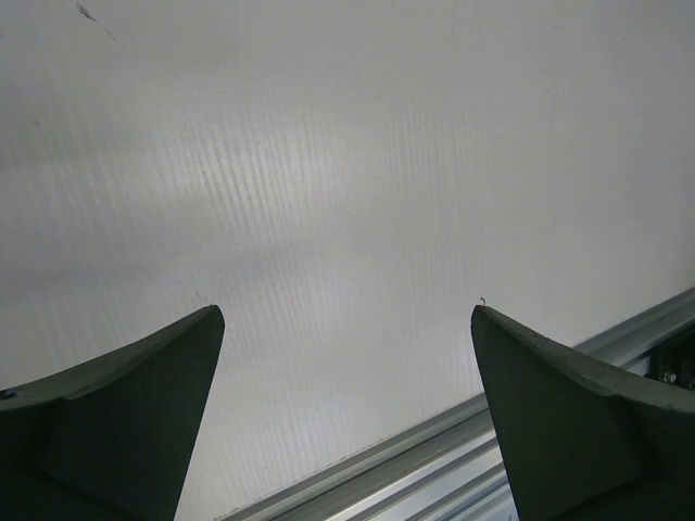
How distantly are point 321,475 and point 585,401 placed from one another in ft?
0.807

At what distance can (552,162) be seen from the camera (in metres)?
0.320

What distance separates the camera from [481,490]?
36.3 centimetres

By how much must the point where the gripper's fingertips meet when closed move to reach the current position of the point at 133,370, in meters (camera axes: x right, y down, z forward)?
(-0.041, 0.004, -0.059)

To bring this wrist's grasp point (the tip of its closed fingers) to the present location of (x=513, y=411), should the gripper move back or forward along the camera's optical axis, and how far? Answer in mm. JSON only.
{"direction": "back", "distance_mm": 40}

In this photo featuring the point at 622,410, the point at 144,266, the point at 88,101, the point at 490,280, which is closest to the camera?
the point at 622,410

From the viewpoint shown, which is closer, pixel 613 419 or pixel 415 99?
pixel 613 419

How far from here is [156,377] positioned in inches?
3.96

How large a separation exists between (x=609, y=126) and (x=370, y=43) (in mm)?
235

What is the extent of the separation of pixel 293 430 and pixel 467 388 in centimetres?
14.7

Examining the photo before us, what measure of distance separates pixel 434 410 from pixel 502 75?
0.812 ft

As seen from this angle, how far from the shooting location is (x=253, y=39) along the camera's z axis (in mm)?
209

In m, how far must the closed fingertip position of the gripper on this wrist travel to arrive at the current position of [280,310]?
0.100

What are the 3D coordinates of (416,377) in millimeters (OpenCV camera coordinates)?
(60, 76, 303)

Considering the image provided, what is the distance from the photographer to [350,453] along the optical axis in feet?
0.954

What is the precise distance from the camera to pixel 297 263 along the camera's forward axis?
243mm

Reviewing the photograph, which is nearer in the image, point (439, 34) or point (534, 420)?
point (534, 420)

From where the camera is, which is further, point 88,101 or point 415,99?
point 415,99

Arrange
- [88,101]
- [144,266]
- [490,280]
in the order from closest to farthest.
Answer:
[88,101] < [144,266] < [490,280]

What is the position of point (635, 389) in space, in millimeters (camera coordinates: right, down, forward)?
(55, 21, 73)

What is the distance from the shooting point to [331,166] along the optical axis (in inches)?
9.49

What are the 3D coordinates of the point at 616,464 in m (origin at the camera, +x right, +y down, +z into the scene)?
(0.046, 0.031, 0.066)

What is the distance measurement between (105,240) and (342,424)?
183mm

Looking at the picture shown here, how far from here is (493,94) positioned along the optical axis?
28.2 cm

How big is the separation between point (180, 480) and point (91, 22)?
0.616ft

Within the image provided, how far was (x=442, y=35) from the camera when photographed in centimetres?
25.5

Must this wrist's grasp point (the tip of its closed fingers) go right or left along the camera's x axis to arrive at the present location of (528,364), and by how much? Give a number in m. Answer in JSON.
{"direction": "right", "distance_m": 0.049}
